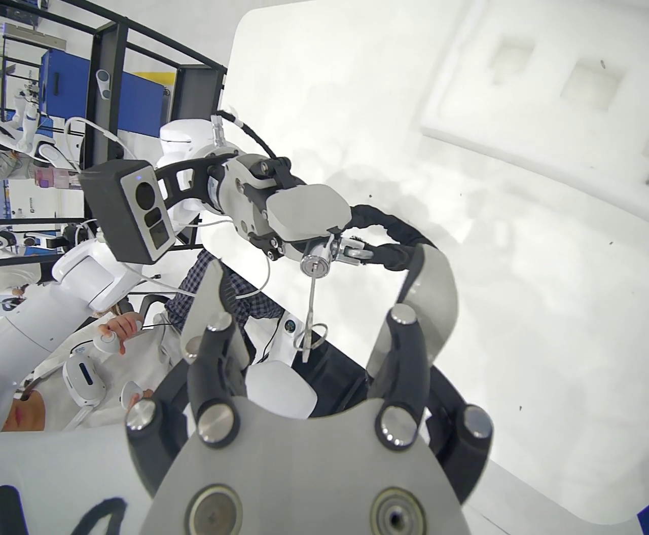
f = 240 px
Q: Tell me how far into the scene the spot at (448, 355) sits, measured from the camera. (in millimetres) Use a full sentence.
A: Along the camera's viewing axis, the spot at (448, 355) is 365 millimeters out.
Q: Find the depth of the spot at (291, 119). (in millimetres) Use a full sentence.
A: In this image, the depth of the spot at (291, 119) is roughly 483 millimeters.
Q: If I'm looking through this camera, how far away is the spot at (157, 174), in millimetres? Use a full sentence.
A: The spot at (157, 174) sits 202 millimeters from the camera.
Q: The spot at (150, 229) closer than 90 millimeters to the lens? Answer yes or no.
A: no
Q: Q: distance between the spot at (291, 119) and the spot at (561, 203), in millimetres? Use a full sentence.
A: The 3D distance between the spot at (291, 119) and the spot at (561, 203) comes to 458 millimeters.
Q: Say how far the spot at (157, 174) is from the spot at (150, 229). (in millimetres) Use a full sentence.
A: Measured point to point, the spot at (157, 174) and the spot at (150, 229) are 63 millimeters apart.
